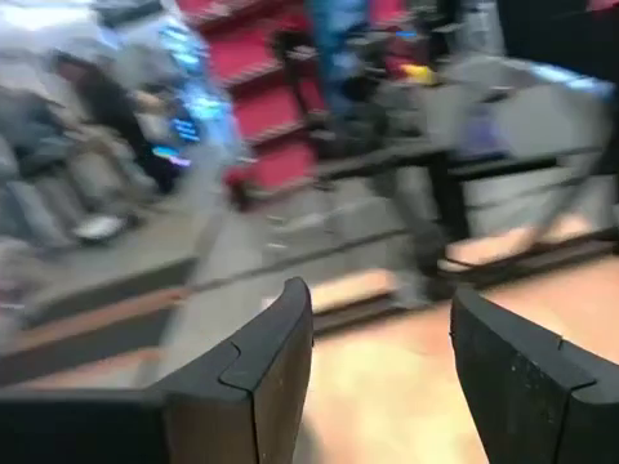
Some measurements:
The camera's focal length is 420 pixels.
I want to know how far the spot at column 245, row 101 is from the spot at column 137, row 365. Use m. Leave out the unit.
1.642
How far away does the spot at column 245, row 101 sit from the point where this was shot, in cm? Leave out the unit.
258.3
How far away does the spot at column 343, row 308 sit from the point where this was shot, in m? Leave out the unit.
0.924
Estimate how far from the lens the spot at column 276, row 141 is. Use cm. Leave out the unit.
265.7
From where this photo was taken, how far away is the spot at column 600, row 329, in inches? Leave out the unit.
25.3
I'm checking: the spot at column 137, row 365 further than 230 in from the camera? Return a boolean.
false
